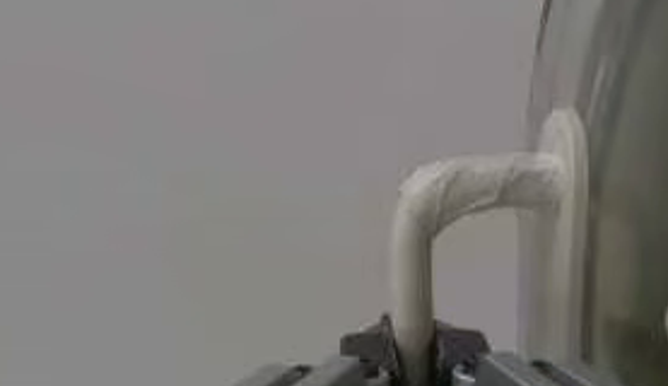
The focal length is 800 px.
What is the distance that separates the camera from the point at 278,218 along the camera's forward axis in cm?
52.1

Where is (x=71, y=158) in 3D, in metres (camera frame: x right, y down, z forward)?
(-0.166, -0.023, 0.508)

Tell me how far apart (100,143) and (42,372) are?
0.154 meters

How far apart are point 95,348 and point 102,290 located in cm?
3.8

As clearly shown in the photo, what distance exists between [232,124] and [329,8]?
0.315 feet

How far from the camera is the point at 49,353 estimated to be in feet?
1.718

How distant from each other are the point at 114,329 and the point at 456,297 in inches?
8.97

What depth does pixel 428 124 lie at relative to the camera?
51.6 cm

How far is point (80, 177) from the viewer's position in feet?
1.674

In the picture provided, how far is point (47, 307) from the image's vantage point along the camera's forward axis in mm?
520

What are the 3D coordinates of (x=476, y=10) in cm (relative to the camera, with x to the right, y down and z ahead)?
(9.2, -11.7, 50.3)

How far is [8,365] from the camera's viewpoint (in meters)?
0.523

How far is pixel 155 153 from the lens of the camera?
511 mm

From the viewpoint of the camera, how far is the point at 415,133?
51.6 centimetres

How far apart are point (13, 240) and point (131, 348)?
0.102 metres

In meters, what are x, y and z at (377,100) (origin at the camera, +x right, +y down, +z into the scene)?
(0.029, -0.060, 0.513)

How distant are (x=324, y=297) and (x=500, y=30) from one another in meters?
0.209

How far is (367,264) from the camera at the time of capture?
0.527 metres
